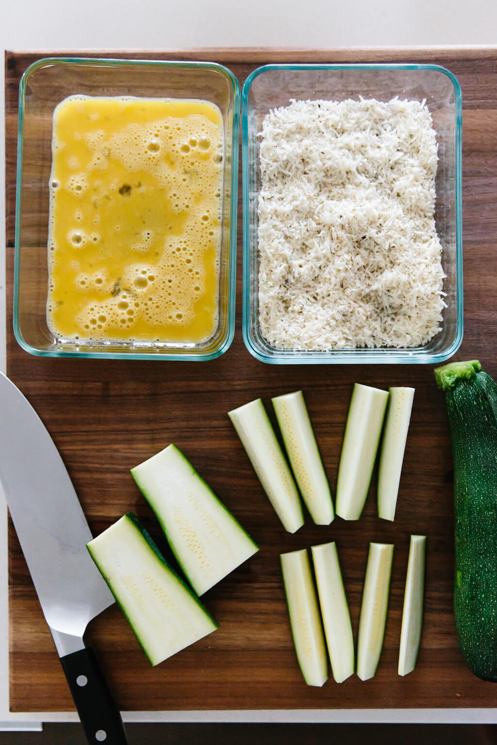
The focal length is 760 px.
### is the glass baking dish located at [36, 189] closer than 10 inches to the camera
True or false?
false

### How far off is the egg wash from whoever took this picture (inches)? Use a full sentence.
Along the camera's viewing axis, the egg wash is 21.4 inches out.

### What distance is the spot at [445, 536] from the camera at (inches)? Use a full sentence.
In camera coordinates, the spot at [445, 536] has a depth of 22.0 inches.

### how far away is the zucchini stem from the camera in this shot
Report lengths in inches. Use a full sentence.
The range from the camera to the zucchini stem is 20.8 inches.

### Measure the zucchini stem located at [456, 373] to the glass baking dish located at [36, 189], straight line. Report lengths in inches. Use a full sentence.
The straight-line distance between the zucchini stem located at [456, 373] and the glass baking dish located at [36, 189] is 12.8 inches.

### What distance separates the spot at [118, 20] from the camera (inches)? Use a full sentence.
The distance between the camera and the spot at [118, 20] comes out to 23.7 inches.

### Quick one: depth of the zucchini slice located at [148, 590] (inches)? Use a full sentence.
The distance between the lens and the zucchini slice located at [148, 590] is 21.0 inches.

